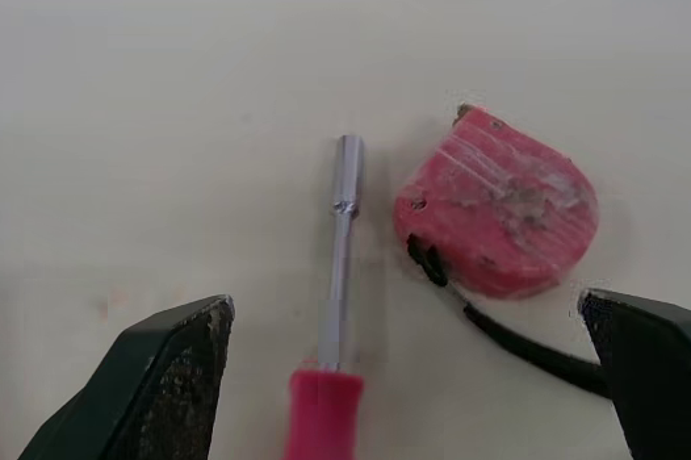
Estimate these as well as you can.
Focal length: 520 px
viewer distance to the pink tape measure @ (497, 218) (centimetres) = 15.5
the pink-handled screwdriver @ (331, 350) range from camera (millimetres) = 138
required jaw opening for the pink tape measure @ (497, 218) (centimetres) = 5.4
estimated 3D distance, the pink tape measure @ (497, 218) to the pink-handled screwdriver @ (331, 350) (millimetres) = 63
